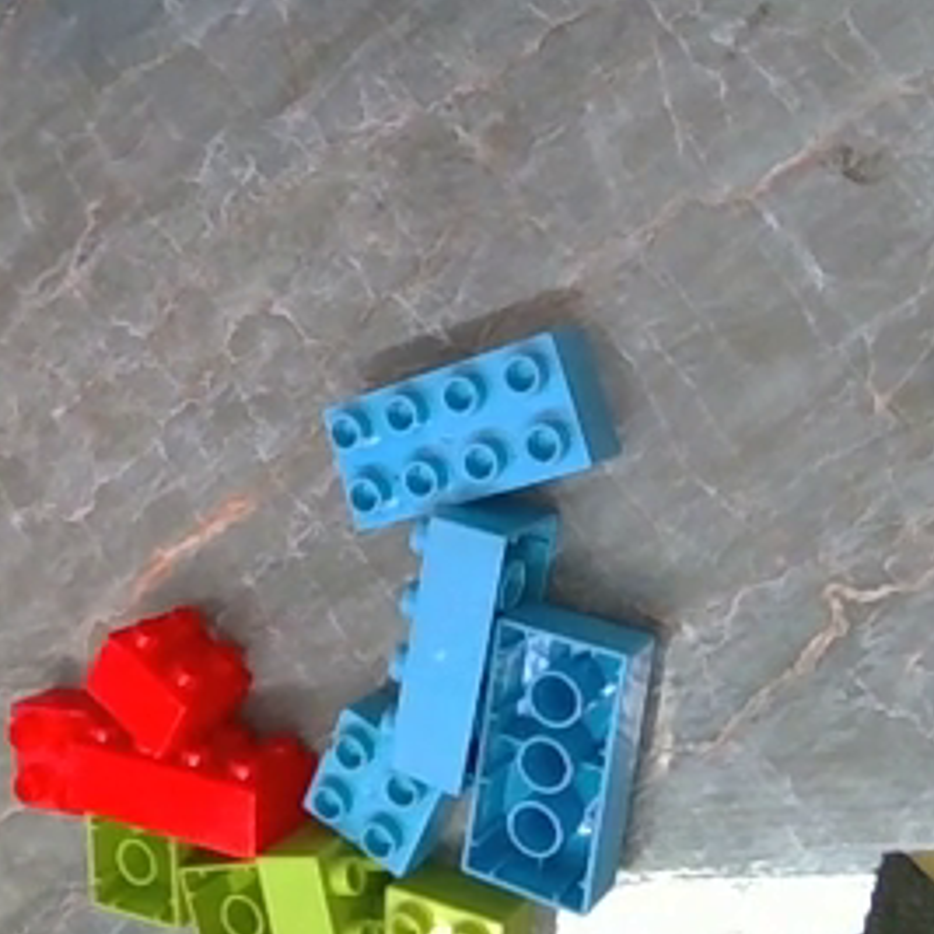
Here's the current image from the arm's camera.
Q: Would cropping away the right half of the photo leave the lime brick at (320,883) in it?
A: Yes
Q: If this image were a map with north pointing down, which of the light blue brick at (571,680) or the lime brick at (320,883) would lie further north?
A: The lime brick
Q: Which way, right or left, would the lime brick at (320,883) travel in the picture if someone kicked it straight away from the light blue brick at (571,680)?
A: Left
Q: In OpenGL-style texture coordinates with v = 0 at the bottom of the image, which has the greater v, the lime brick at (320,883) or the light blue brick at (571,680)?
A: The light blue brick
